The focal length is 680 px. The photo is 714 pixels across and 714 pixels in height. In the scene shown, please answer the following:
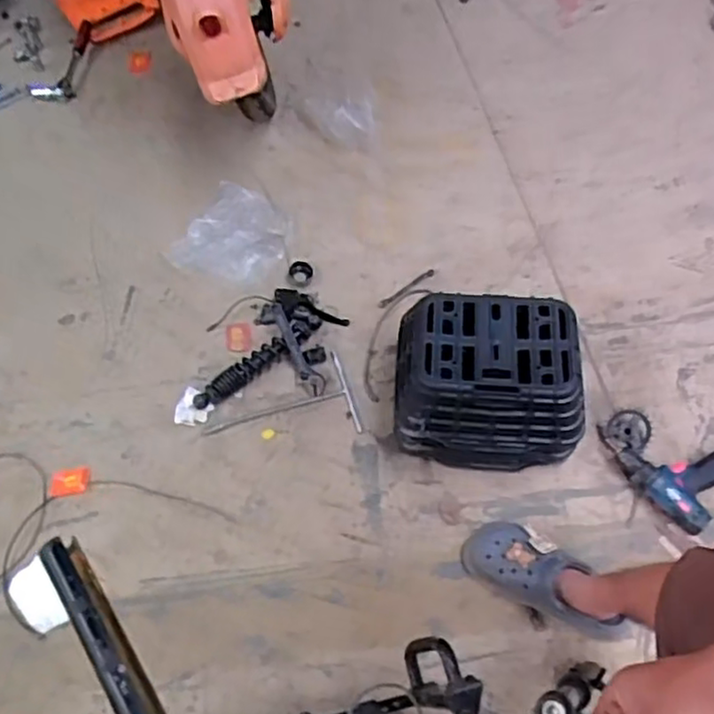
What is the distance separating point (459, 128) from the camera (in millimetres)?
1612

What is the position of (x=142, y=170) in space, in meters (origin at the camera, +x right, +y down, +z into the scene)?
(-0.516, -0.447, 1.637)

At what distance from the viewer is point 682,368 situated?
4.288 ft

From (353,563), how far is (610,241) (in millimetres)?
873

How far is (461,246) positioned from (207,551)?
803 mm

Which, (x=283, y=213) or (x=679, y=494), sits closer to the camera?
(x=679, y=494)

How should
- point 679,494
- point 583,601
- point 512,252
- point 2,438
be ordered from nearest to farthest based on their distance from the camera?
point 583,601
point 679,494
point 2,438
point 512,252

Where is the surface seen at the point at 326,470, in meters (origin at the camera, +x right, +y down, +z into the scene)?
(-0.056, 0.208, 1.246)

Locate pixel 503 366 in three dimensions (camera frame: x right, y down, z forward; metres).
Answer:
(0.235, 0.015, 1.091)

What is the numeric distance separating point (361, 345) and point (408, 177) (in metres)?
0.459

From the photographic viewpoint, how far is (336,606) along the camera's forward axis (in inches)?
45.01

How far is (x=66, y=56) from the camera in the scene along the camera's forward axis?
1.737 m

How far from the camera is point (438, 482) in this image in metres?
1.231

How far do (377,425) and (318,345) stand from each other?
204 mm

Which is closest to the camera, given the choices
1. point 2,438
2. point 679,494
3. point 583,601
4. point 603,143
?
point 583,601

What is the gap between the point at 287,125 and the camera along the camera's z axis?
1.619 metres

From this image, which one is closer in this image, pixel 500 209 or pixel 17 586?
pixel 17 586

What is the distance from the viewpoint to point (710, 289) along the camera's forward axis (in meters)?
1.385

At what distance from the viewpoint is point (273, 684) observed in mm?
1107

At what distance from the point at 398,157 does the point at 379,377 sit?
0.585 meters

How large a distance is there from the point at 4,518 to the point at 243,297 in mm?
607

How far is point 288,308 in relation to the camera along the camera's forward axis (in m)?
1.374

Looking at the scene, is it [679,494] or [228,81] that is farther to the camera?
[228,81]
